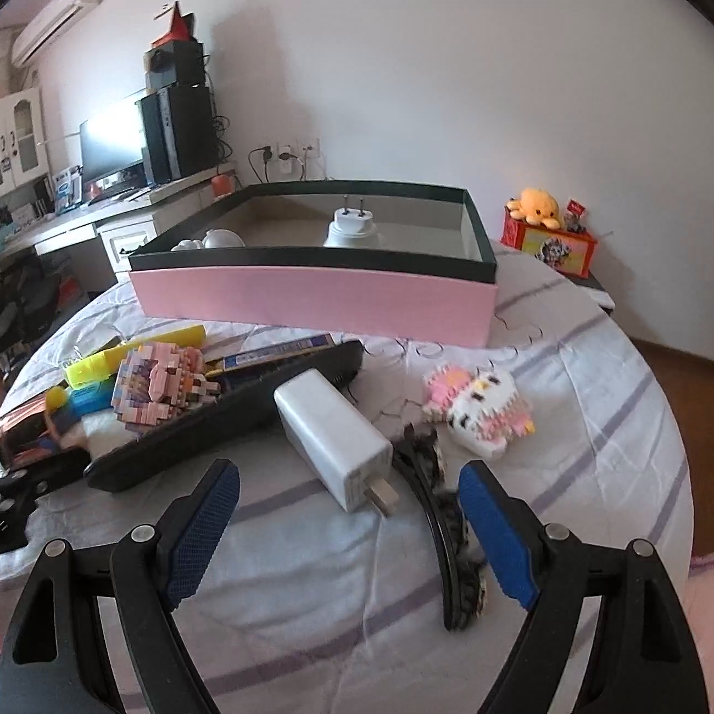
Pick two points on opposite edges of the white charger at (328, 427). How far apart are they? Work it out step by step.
True size ≈ 6.5 cm
Endpoints: (290, 379), (392, 508)
Apparent size = √((392 − 290)² + (508 − 379)²) = 164 px
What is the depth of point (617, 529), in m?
0.105
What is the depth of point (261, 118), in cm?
100.6
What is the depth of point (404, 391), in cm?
18.0
